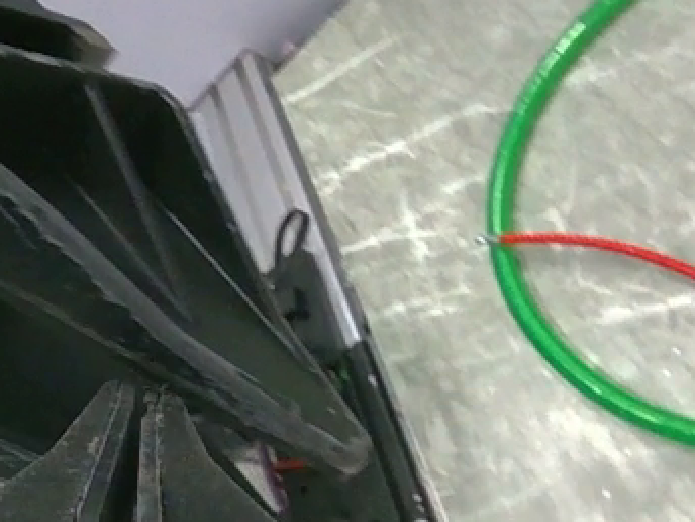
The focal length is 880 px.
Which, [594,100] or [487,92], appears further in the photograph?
[487,92]

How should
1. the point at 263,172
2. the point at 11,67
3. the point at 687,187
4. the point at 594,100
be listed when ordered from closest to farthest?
the point at 11,67 < the point at 687,187 < the point at 594,100 < the point at 263,172

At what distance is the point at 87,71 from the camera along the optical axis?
0.151 metres

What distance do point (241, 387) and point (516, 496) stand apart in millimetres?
337

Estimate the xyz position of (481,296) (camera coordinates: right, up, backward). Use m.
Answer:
(0.069, -0.019, -0.495)

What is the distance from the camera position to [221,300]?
6.20 inches

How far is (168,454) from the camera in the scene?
0.103 m

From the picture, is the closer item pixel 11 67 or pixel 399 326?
pixel 11 67

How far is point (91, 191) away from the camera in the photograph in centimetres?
15.2

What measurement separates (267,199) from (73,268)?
50.7 centimetres

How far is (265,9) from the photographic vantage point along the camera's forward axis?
665 mm

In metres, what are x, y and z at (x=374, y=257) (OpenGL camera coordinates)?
(0.014, 0.002, -0.553)

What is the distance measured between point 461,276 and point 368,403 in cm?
8.9

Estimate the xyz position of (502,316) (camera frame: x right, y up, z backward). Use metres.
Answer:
(0.078, -0.030, -0.484)

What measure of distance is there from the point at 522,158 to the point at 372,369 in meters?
0.143

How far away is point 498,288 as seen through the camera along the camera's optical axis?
49.0 cm

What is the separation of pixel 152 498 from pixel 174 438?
2.1 centimetres

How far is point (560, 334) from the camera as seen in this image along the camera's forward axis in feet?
1.505

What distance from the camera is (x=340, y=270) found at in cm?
56.4

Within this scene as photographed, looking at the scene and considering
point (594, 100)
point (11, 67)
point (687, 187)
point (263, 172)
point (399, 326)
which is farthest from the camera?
point (263, 172)

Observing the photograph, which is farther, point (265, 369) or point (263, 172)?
point (263, 172)

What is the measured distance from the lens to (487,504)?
0.456m

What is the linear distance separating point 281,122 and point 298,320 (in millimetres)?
161
